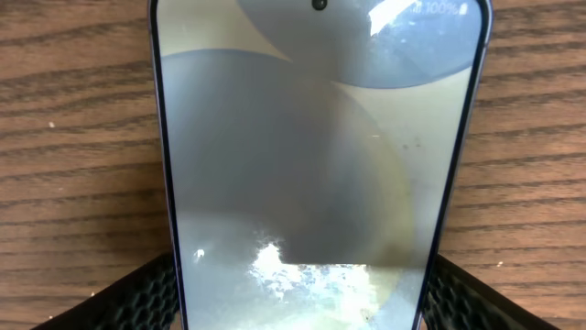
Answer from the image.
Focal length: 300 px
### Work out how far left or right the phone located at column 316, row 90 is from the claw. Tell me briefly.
Something like 0.6 centimetres right.

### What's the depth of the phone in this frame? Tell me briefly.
Roughly 6.8 centimetres.

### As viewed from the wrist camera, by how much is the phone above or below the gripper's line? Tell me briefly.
Roughly 5.8 centimetres up.

